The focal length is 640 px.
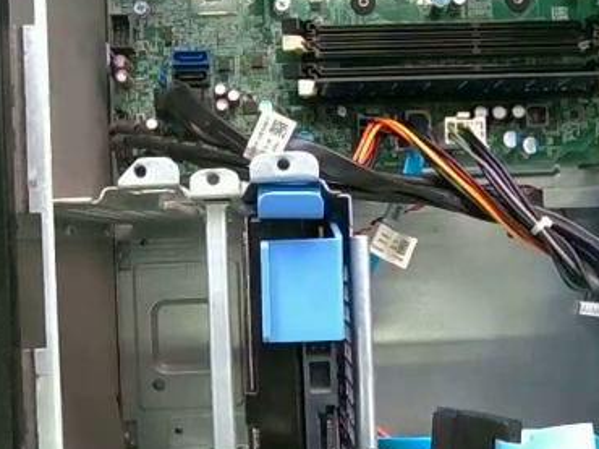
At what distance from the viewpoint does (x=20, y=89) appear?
0.149 metres

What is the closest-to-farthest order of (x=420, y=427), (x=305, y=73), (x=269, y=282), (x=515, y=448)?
(x=515, y=448), (x=269, y=282), (x=305, y=73), (x=420, y=427)

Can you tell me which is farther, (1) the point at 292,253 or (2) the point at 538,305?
(2) the point at 538,305

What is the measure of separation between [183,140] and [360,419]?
14.1 cm

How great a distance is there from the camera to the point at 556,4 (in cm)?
31.2

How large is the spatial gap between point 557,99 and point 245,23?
0.155 m

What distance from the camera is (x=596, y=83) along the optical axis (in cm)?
29.5

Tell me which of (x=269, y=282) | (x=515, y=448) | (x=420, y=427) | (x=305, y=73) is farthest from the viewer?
(x=420, y=427)

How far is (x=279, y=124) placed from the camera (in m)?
0.232

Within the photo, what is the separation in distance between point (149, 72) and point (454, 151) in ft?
0.483

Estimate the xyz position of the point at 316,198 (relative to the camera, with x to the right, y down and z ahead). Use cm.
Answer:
(0.4, -0.6, 15.9)

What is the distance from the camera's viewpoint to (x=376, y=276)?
32.1cm

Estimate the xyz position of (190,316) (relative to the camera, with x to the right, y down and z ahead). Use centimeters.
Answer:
(-5.4, 4.5, 31.3)

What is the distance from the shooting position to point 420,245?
1.063 feet

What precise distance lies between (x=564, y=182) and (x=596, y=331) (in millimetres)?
79

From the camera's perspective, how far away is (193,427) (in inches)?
12.22

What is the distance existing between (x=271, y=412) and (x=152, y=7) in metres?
0.214

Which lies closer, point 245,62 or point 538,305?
point 245,62

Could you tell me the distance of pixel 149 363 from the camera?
31.1cm

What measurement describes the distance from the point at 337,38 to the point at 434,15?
51 mm

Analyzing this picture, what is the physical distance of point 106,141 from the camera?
0.940ft

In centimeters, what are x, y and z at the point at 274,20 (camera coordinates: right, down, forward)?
(-1.2, -9.6, 30.6)

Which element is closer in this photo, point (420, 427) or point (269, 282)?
point (269, 282)
